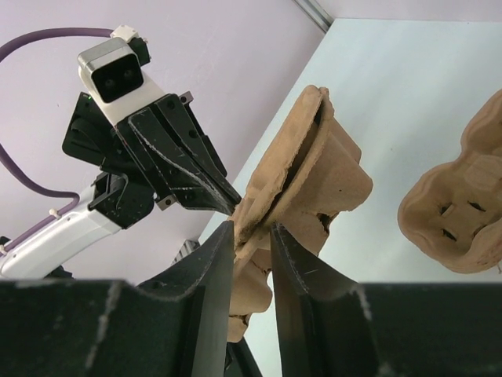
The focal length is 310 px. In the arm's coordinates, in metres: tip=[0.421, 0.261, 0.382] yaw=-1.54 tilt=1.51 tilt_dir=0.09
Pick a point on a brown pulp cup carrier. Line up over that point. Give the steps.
Brown pulp cup carrier: pixel (292, 186)
Going straight down, the gripper lands at: (477, 323)
Offset right in the image ≈ 0.021 m, after correcting for the viewing angle (in raw pixels, the point is left of the landing spot)
Offset up in the image ≈ 0.016 m
Image right, in the arm's axes = (cos(yaw), sin(yaw)) = (cos(-1.54), sin(-1.54)) = (0.031, -1.000)
Image up, in the arm's axes = (-sin(yaw), cos(yaw)) = (1.000, 0.031)
Move = offset right × image right + offset up × image up = 0.021 × (0.031, -1.000) + 0.016 × (1.000, 0.031) = (0.017, -0.021) m
Goal = tip + move = (0.421, 0.261) + (0.017, -0.021) = (0.438, 0.240) m
Length of the move = √(0.017² + (-0.021)²) = 0.027 m
Already lined up (within 0.02 m)? 0.027 ≥ 0.02, so no
